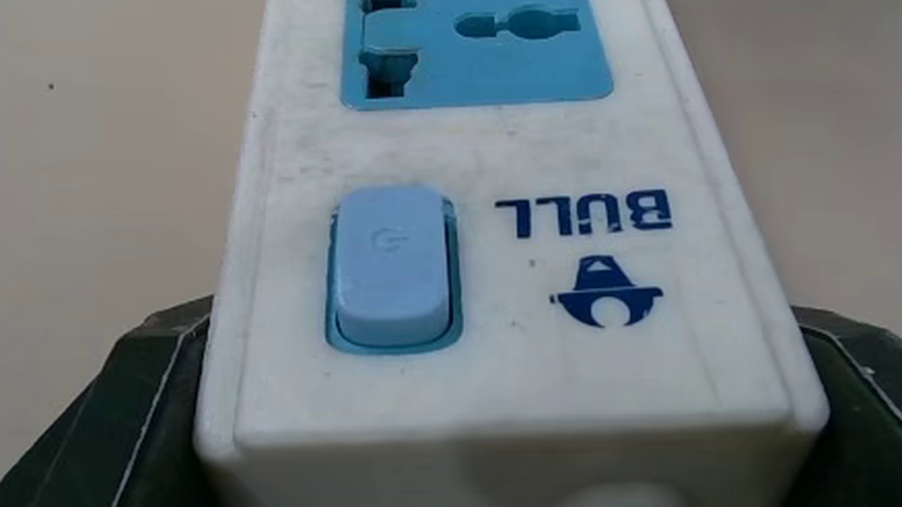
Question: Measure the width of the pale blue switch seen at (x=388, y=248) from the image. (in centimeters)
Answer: 1.0 centimeters

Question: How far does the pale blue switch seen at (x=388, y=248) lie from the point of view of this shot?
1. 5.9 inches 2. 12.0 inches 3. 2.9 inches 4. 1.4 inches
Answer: 3

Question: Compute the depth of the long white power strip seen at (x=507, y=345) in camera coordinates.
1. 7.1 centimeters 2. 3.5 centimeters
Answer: 1

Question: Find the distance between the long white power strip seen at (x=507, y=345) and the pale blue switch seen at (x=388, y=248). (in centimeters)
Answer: 1.4 centimeters

